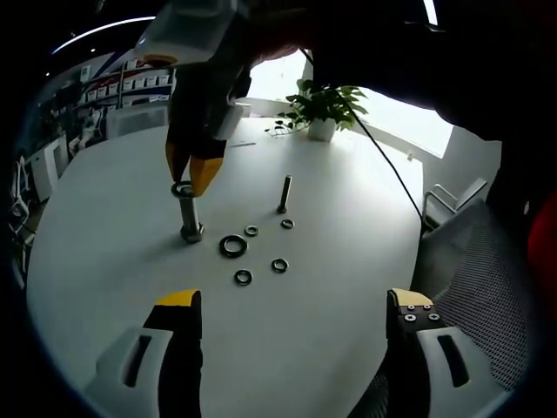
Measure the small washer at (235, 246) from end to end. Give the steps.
Physical size ≈ 3.4 cm
Endpoints: (219, 246), (247, 246)
Apparent size = 247 − 219 = 28 px
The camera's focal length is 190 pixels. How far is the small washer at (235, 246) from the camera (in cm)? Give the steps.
Depth = focal length × physical size ÷ apparent size = 190 × 3.4 ÷ 28 = 23.1 cm
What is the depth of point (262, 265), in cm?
20.4
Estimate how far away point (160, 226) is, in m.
0.214
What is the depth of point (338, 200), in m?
0.374
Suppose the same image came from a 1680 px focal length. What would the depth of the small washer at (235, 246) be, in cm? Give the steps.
Depth = focal length × physical size ÷ apparent size = 1680 × 3.4 ÷ 28 = 204.0 cm
